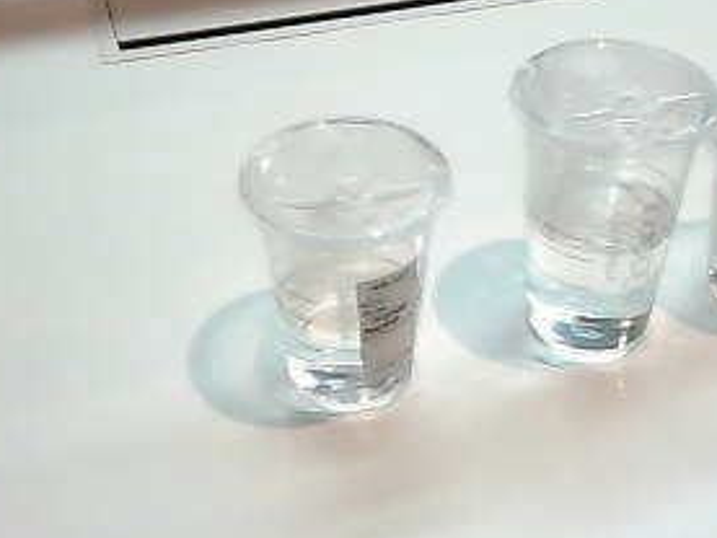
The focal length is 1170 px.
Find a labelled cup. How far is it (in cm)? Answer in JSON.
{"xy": [345, 192], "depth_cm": 52.1}
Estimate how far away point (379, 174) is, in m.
0.530
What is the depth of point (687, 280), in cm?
65.9
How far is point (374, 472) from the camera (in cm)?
54.7
